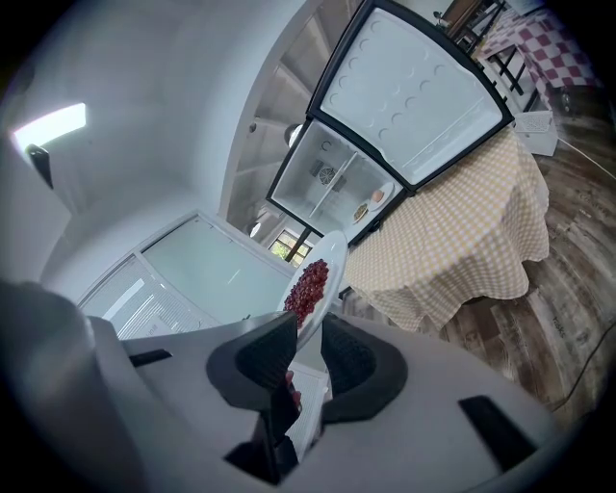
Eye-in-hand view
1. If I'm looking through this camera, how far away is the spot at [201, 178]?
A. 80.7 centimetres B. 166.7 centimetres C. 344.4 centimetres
B
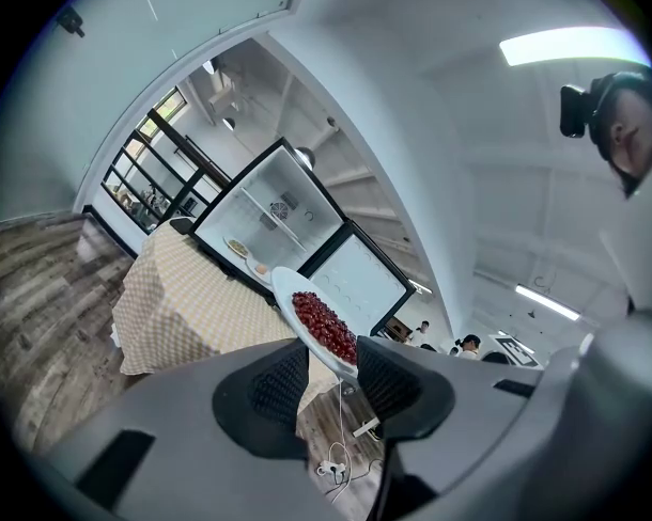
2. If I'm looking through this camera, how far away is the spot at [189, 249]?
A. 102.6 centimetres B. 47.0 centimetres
B
